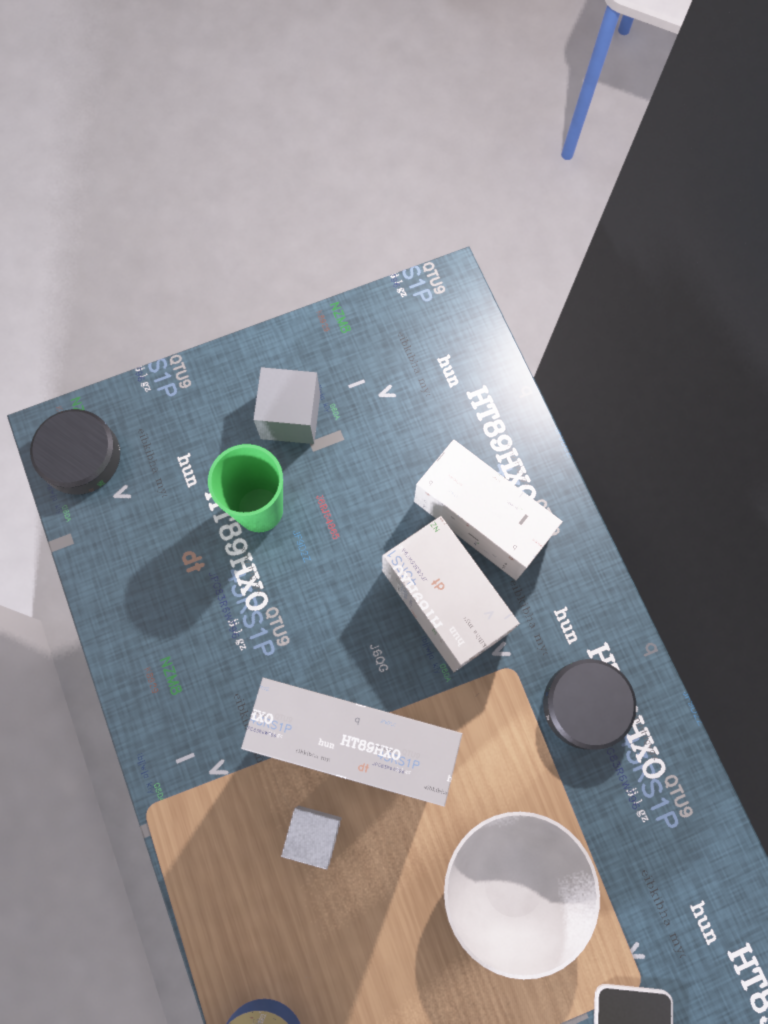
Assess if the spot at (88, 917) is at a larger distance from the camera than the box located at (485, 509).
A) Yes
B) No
A)
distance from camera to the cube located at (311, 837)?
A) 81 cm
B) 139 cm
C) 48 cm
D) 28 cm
A)
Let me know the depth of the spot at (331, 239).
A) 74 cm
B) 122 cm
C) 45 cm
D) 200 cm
D)
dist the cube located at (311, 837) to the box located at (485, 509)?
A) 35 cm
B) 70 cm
A)
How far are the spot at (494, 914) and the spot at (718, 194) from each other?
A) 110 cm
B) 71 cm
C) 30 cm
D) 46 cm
B)
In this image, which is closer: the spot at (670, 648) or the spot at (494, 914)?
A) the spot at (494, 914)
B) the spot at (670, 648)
A)
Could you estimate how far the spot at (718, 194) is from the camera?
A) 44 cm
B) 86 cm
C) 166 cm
B)
